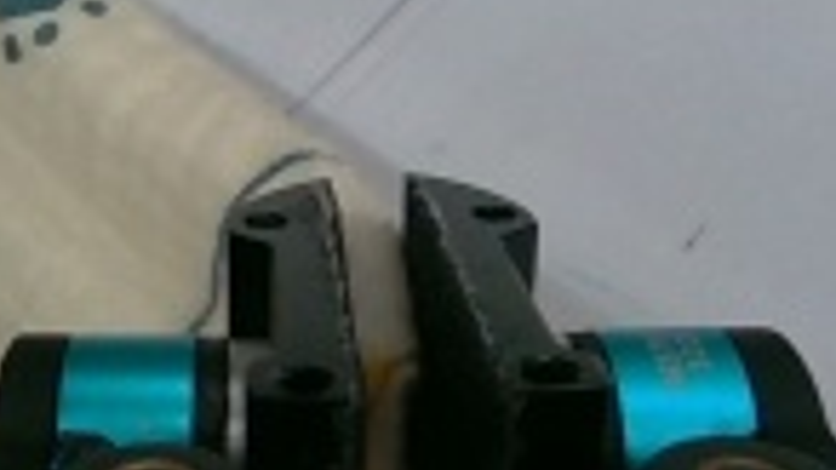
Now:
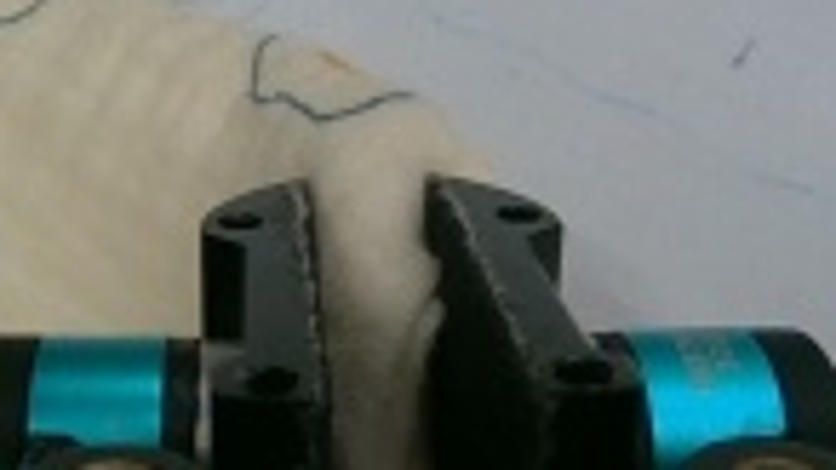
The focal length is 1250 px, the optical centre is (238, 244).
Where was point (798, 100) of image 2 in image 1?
[738, 286]
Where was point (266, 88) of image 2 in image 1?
hidden
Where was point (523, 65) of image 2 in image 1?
hidden
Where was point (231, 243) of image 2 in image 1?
on the gripper
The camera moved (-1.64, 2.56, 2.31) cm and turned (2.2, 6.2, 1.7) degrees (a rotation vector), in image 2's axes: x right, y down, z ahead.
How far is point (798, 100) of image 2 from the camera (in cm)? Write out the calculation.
In image 1: (738, 286)
Lens distortion: small
Without the rotation = (738, 286) rotated by (-2.2, -6.2, -1.7) degrees = (589, 319)
Parallax in y = 319 - 100 = 219 px
Pixels from centre = 319 - 244 = 75 px
Depth = (focal length × move down - pixels from centre × move ahead) / parallax = (1250 × 2.56 - 75 × 2.31) / 219 = (3200 - 173.25) / 219 = 3026.75 / 219 = 13.8 cm
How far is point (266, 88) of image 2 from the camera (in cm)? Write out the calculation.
In image 1: hidden, so can't triangulate
Depth ≈ 11.1 cm
